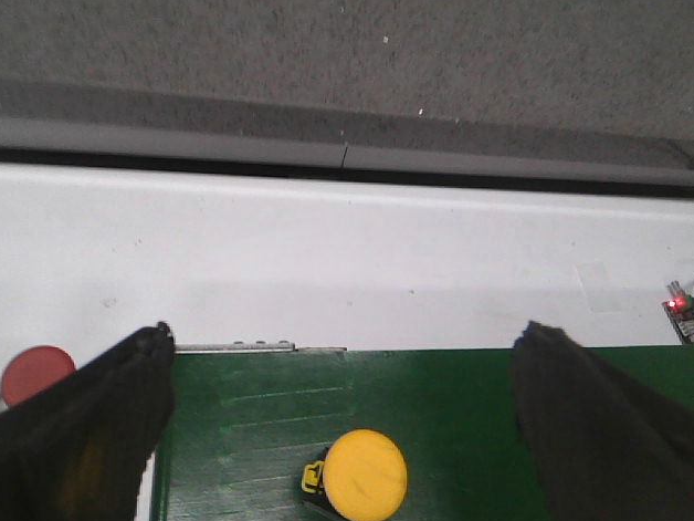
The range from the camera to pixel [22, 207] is 42.1 centimeters.
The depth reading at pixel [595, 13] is 42.2 centimeters.
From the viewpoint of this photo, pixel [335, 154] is 46.7 centimeters away.
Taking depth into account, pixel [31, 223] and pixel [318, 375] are 25.8 centimeters apart.
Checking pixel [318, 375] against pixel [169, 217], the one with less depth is pixel [318, 375].
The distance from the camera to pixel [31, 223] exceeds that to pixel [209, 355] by 9.1 centimeters.
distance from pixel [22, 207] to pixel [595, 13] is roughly 47.1 centimeters
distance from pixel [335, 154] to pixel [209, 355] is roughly 21.7 centimeters
